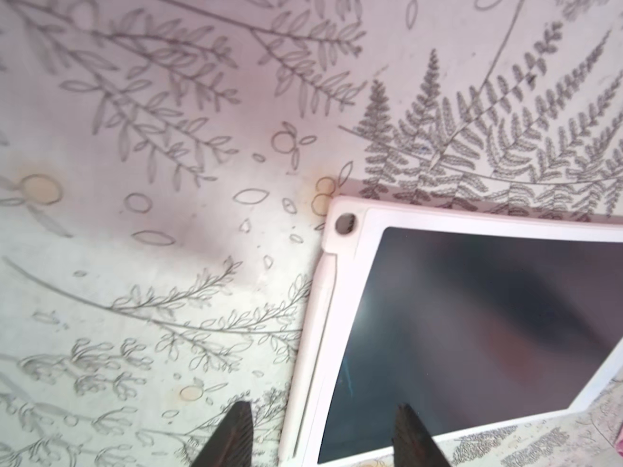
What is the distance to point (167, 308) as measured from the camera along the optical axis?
116mm

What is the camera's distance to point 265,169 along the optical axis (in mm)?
100

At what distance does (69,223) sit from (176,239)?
28 millimetres

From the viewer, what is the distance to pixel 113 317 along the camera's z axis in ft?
0.371

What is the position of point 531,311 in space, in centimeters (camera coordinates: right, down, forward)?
(11.9, 4.0, 16.5)

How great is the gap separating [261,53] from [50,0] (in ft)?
0.147

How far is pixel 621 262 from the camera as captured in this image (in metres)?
0.164

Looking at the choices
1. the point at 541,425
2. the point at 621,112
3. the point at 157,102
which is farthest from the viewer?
the point at 541,425

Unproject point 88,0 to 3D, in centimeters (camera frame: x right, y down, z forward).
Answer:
(-4.9, -4.8, 7.4)

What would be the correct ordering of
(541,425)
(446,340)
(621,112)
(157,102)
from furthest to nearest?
(541,425) > (446,340) > (621,112) > (157,102)

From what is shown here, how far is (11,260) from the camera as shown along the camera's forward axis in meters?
0.097

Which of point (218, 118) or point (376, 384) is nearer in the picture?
point (218, 118)

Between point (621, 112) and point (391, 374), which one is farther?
point (391, 374)

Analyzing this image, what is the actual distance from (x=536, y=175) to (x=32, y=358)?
7.70 inches

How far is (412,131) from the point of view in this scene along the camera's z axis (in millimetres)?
104

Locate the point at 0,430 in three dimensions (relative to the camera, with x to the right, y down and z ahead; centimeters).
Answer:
(-11.4, 6.8, 12.5)

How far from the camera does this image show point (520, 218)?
0.133m

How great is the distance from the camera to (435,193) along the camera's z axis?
0.389ft

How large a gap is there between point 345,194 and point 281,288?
4.2 centimetres

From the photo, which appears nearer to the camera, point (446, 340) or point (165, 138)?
point (165, 138)

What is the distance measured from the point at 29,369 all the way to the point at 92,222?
0.197 feet

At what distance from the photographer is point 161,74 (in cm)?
8.3

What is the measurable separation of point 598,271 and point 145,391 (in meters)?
0.227
